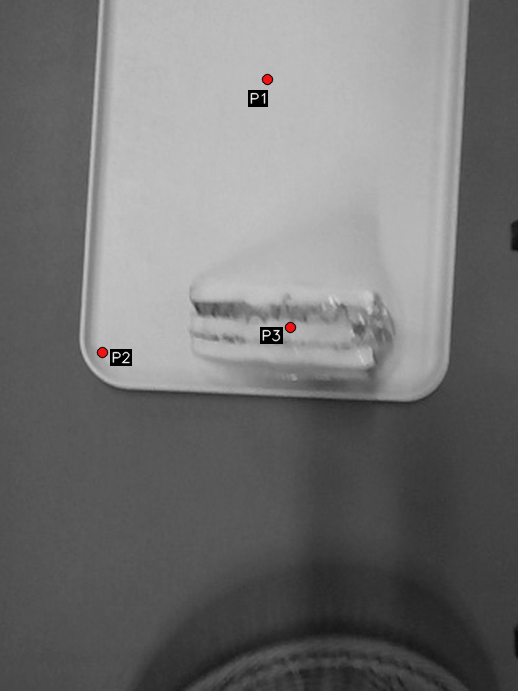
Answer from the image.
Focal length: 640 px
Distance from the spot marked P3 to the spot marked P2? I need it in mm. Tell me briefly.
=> Roughly 136 mm.
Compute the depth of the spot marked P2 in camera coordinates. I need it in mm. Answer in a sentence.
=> I'd say 457 mm.
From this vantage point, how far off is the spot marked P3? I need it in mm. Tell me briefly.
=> Close to 427 mm.
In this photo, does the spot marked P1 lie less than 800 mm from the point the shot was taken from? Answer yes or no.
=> Yes.
